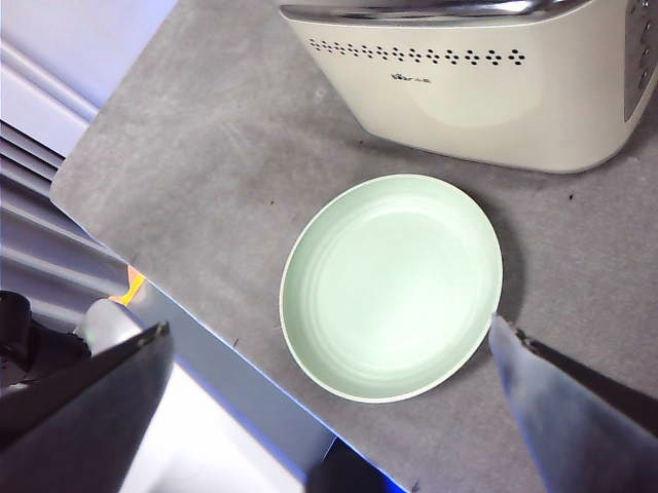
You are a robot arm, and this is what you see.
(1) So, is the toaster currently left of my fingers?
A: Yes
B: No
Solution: B
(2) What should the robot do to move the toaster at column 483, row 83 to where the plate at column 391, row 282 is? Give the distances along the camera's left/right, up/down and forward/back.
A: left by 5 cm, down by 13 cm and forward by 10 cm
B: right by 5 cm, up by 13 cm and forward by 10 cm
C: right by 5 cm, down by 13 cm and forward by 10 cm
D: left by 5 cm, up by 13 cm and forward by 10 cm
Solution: A
